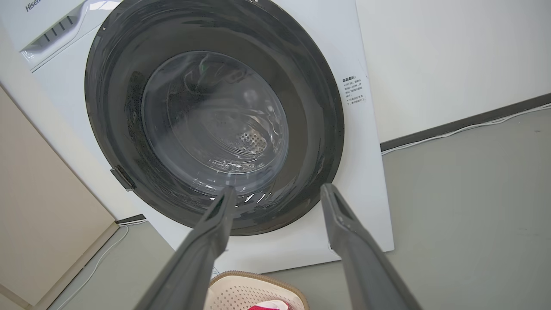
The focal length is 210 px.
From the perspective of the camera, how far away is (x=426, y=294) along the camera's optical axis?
444 mm

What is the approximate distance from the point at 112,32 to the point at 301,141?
0.335 m

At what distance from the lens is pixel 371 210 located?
1.484ft

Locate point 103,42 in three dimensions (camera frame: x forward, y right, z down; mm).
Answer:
(316, -267, -172)

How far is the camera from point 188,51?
33.3 cm

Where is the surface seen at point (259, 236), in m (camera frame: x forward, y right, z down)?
(0.521, -0.040, 0.202)

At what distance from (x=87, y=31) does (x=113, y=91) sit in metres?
0.100

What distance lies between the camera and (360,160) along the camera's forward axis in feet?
1.297

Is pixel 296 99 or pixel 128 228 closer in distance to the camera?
pixel 296 99

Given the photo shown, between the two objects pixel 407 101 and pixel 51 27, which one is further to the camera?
pixel 407 101

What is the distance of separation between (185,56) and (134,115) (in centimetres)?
17.1

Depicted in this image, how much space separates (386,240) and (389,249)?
38 millimetres

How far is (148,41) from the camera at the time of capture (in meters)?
0.318

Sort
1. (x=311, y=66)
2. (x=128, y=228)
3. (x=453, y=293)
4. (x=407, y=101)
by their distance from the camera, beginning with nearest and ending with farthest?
(x=311, y=66) < (x=453, y=293) < (x=407, y=101) < (x=128, y=228)

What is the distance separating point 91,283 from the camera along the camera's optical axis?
87.4cm

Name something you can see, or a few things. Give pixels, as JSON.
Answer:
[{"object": "laundry basket", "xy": [254, 286]}]

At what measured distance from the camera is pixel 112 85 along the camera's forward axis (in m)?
0.367

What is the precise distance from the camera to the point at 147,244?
3.185 feet
